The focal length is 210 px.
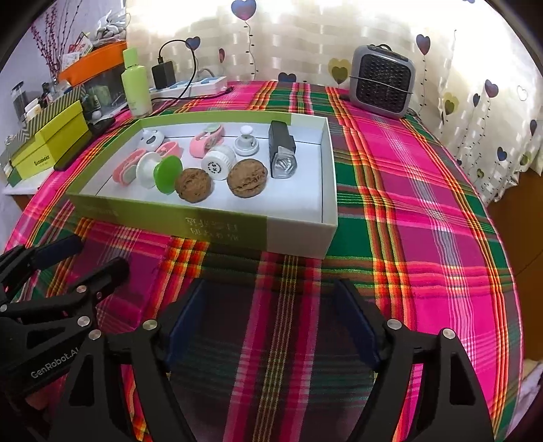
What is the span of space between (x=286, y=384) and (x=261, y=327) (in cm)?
3.5

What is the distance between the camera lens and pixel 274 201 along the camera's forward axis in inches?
6.35

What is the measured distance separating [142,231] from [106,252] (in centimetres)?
3.9

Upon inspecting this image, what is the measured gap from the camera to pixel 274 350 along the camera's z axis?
98 mm

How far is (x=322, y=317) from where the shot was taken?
109 millimetres

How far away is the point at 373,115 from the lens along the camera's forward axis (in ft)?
0.991

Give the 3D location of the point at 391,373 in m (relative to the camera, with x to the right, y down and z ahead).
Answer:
(0.038, 0.045, 0.045)

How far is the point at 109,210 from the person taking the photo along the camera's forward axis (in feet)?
0.428

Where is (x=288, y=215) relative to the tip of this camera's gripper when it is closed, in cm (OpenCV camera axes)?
(1.2, -4.6, 2.4)

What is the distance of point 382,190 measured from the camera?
17.3cm

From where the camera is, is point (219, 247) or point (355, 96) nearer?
point (219, 247)

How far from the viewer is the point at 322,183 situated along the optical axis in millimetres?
175

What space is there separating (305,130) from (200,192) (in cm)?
13.0

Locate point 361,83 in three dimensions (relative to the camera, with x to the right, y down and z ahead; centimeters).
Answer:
(15.7, -24.9, 27.2)

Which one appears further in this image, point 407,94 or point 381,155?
point 407,94

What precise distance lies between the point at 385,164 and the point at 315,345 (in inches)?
7.84

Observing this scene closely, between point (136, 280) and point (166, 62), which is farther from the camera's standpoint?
point (166, 62)

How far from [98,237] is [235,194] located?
0.133 metres

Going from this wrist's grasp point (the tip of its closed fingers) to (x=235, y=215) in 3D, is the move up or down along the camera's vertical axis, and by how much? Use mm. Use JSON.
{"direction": "up", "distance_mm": 43}

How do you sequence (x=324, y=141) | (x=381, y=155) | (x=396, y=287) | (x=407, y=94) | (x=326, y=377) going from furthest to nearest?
(x=407, y=94) → (x=381, y=155) → (x=324, y=141) → (x=396, y=287) → (x=326, y=377)

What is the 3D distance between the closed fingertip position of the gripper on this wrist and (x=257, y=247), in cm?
2.6

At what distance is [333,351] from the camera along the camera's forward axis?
96mm

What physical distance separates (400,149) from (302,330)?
0.261 m

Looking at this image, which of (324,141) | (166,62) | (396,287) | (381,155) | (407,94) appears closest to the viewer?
(396,287)

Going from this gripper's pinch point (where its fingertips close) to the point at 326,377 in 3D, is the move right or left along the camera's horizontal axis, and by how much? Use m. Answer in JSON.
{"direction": "right", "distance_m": 0.029}

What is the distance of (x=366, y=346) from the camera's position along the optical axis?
0.066 meters

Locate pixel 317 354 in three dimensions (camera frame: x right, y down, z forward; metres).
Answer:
(0.026, 0.068, 0.096)
